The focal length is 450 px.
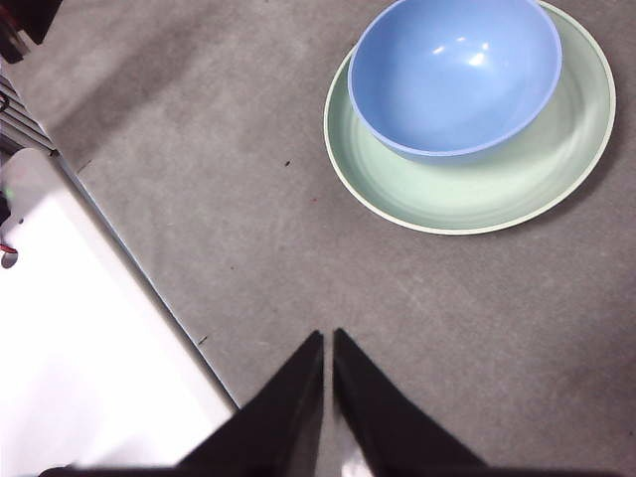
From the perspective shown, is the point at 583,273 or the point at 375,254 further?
the point at 375,254

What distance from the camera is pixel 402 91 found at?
35.4cm

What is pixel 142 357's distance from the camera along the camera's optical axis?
0.352 meters

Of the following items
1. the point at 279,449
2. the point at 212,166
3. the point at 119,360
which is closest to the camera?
the point at 279,449

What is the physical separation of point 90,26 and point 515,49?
43.9 cm

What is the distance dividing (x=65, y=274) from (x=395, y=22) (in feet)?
1.135

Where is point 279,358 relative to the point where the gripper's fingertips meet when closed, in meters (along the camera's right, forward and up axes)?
(-0.035, 0.203, -0.059)

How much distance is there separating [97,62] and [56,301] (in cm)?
25.4

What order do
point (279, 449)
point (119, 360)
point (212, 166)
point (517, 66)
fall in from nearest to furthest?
point (279, 449)
point (517, 66)
point (119, 360)
point (212, 166)

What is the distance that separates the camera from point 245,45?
0.426m

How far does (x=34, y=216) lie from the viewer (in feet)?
1.406

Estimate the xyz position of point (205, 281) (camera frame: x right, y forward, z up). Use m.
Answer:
(-0.097, 0.361, -0.036)

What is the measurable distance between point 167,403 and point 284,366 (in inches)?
10.89

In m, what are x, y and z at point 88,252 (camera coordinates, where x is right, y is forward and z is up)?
(-0.209, 0.398, -0.014)

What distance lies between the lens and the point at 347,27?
403 millimetres

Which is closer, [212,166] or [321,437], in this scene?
[321,437]

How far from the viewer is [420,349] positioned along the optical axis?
30.1 centimetres

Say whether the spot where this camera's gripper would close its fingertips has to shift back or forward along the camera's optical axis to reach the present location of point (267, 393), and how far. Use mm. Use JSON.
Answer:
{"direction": "back", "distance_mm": 36}

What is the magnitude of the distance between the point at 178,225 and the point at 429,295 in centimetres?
21.8

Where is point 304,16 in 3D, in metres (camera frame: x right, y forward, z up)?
(-0.020, 0.418, 0.205)

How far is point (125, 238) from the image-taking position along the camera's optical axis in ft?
1.292

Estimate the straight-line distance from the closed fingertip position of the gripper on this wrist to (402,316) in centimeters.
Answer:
19.7

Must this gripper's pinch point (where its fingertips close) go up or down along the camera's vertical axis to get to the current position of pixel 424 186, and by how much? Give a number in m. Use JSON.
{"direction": "up", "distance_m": 0.067}

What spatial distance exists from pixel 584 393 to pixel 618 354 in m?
0.031

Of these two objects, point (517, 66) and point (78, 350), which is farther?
point (78, 350)

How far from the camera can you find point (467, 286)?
1.001ft

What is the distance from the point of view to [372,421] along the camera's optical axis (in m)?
0.077
